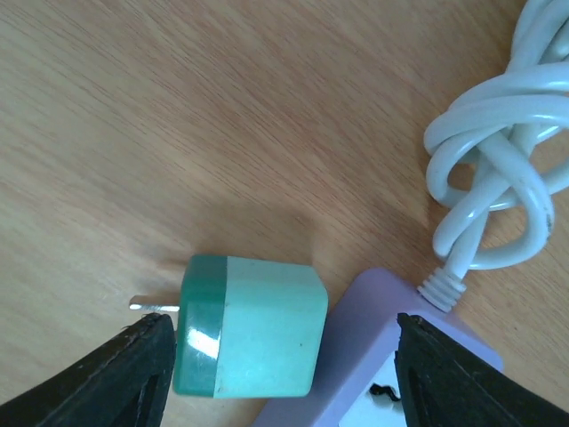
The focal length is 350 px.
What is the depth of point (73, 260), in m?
0.119
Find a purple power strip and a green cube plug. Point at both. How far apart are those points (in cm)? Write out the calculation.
Purple power strip: pixel (373, 356), depth ≈ 10.6 cm
Green cube plug: pixel (249, 327), depth ≈ 10.2 cm
Offset across the image ≈ 3.9 cm
Depth offset = 10.6 - 10.2 = 0.4 cm
Distance = √(offset across the image² + depth offset²) = √(3.9² + 0.4²) = 3.9 cm
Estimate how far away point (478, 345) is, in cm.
11.0
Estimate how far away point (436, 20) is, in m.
0.114
